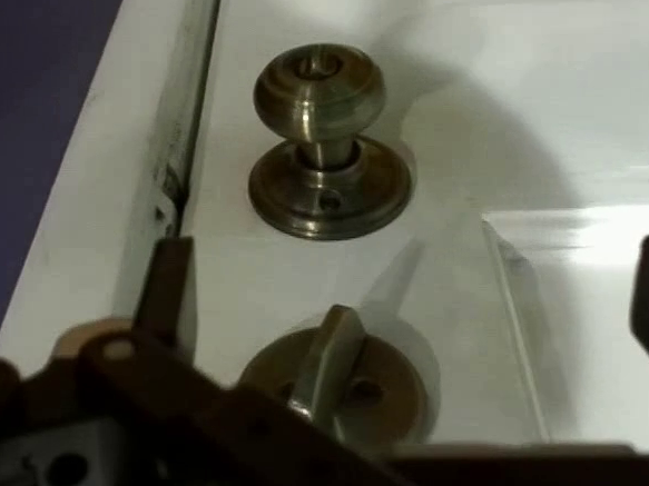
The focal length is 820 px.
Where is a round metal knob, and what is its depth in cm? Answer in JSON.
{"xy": [318, 102], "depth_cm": 30.5}
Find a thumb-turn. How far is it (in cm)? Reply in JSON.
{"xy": [332, 363], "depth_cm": 24.6}
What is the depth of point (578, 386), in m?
0.283
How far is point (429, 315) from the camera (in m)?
0.291
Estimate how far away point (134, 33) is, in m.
0.433
